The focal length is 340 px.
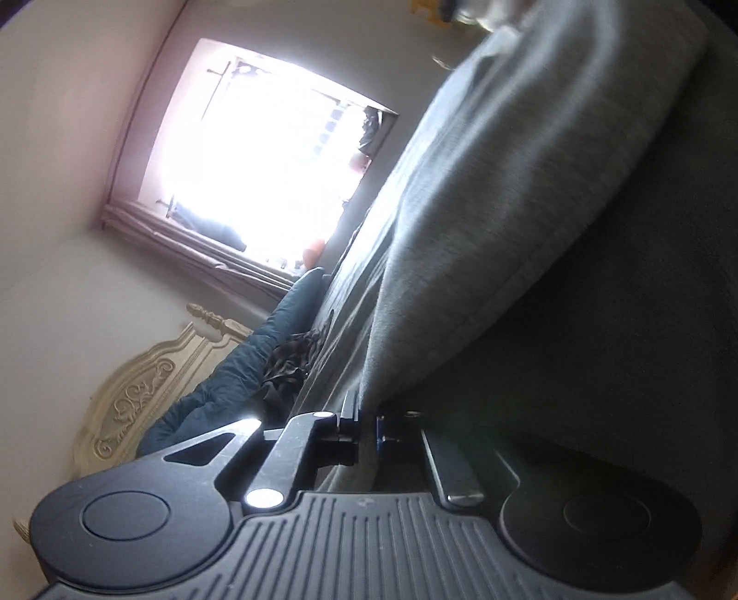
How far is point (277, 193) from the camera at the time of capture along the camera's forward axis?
264.5 centimetres

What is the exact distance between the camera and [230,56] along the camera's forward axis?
6.677 feet

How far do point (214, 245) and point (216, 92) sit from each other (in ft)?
4.361

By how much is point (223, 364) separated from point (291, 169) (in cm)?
189.1

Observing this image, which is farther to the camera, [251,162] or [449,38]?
[251,162]

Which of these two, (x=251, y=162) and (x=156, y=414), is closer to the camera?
(x=156, y=414)

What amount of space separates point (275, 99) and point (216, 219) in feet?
3.553

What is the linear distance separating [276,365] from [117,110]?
2475 mm

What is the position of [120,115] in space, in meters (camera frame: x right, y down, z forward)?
(-1.885, -1.553, 1.798)

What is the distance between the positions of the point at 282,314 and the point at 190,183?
1.986 metres

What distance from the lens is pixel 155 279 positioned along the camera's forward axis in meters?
2.191

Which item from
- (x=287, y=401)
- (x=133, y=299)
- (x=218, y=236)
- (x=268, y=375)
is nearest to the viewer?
(x=287, y=401)

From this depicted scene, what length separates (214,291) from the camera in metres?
2.416

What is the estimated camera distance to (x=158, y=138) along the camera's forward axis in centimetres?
211.3

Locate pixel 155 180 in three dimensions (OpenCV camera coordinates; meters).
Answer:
(-1.776, -1.159, 2.354)

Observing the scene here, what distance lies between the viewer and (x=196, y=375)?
1.690m

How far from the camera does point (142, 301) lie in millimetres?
1975

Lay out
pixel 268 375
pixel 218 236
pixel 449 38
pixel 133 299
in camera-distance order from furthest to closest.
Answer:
pixel 218 236 → pixel 133 299 → pixel 449 38 → pixel 268 375

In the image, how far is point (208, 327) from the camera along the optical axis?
2.069 m

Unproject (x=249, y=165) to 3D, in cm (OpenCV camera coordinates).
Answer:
(-95.8, -125.4, 253.3)

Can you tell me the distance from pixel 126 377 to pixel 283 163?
200.6 centimetres

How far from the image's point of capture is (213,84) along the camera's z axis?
2153 mm

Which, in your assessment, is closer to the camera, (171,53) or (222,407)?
(222,407)
